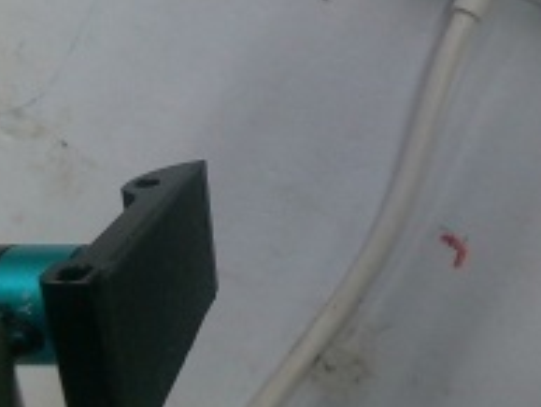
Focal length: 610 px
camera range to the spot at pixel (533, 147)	180 mm.
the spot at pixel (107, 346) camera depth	78 mm.
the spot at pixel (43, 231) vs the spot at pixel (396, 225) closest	The spot at pixel (396, 225).
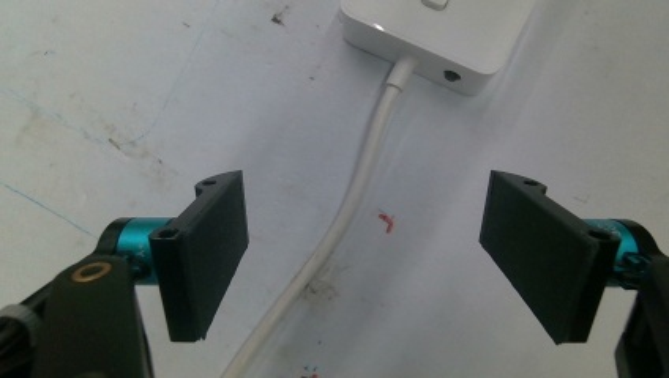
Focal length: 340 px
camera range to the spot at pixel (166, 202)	204 mm.
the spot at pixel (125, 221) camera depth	84 mm.
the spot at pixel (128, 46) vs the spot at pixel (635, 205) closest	The spot at pixel (635, 205).
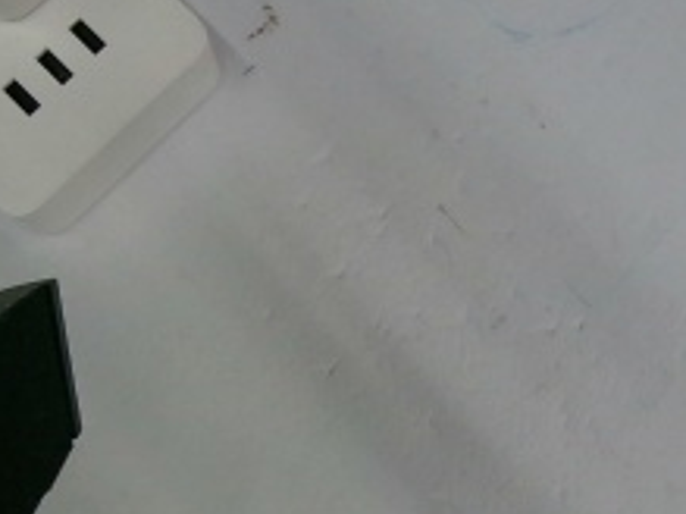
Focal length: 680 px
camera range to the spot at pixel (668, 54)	259 mm.
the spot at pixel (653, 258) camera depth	247 mm.
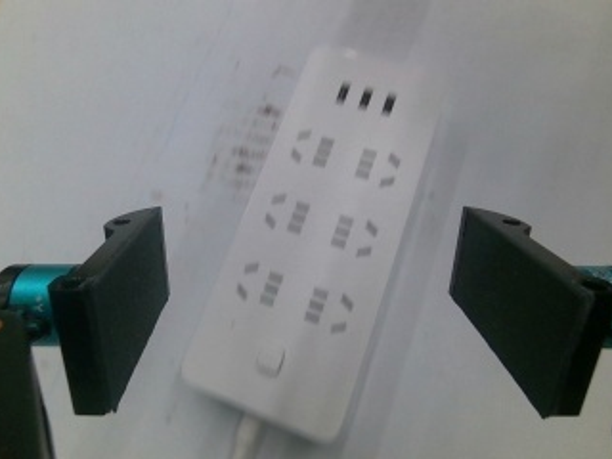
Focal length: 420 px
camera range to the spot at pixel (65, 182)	279 mm.
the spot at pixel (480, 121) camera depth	271 mm.
